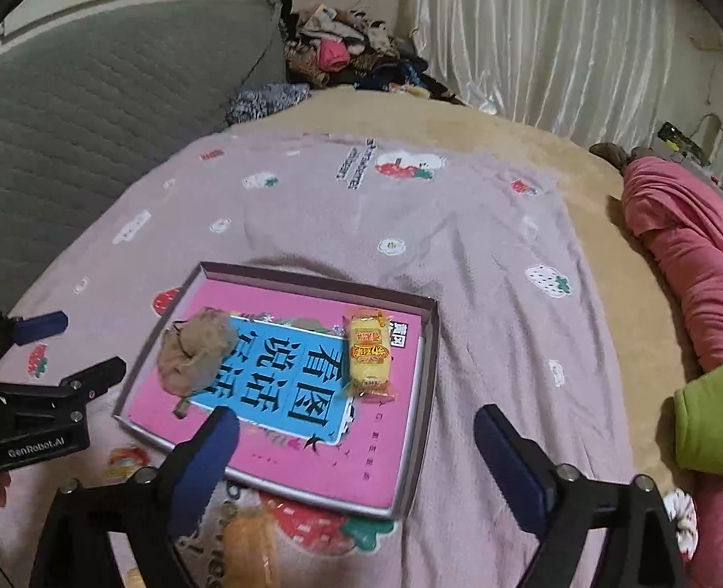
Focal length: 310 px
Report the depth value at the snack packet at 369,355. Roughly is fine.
roughly 29 cm
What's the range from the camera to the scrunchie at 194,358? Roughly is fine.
roughly 28 cm
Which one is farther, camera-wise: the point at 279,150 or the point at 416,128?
the point at 416,128
